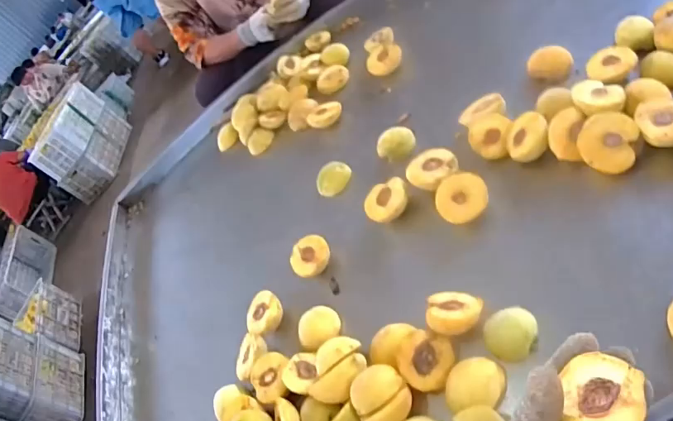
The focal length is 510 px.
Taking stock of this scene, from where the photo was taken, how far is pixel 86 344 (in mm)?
2261

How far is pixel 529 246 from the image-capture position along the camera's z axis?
0.571 meters

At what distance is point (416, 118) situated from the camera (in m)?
0.830

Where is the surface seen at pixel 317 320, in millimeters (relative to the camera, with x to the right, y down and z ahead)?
(-29, 149, 695)

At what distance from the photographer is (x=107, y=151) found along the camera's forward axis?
3064 millimetres

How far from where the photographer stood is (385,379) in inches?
21.34

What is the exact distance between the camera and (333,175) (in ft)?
2.778

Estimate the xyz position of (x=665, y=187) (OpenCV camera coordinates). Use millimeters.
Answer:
(376, -41, 507)

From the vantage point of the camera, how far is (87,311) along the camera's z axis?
237.6 cm

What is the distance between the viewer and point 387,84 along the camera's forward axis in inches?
37.51

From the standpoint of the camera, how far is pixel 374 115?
91.3cm
